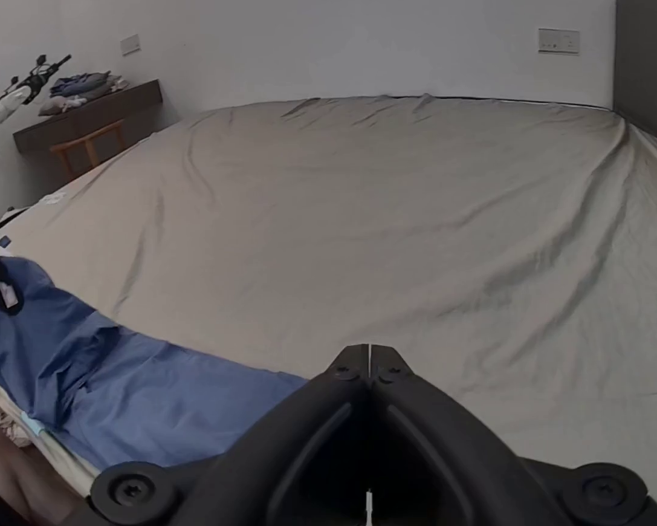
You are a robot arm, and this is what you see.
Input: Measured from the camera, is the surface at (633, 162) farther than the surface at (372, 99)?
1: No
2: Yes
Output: 1
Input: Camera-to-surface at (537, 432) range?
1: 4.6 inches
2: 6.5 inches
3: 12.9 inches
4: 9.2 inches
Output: 4
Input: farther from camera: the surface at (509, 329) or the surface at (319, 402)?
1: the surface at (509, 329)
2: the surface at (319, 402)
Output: 1
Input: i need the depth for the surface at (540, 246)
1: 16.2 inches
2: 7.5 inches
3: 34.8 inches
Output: 1
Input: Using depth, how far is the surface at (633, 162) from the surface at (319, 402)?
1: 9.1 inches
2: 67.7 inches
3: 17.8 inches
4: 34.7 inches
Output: 4
